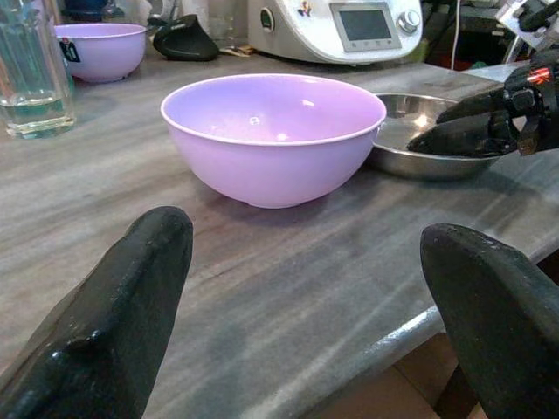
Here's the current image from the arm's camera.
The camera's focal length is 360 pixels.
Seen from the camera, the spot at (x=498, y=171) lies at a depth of 30 centimeters.
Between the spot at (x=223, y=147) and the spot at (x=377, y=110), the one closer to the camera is the spot at (x=223, y=147).
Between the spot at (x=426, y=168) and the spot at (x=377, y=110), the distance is 7 centimeters.
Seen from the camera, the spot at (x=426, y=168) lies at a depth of 27 centimeters.
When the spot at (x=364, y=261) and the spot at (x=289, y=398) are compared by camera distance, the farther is the spot at (x=364, y=261).
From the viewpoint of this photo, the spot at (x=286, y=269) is 19 centimeters away.
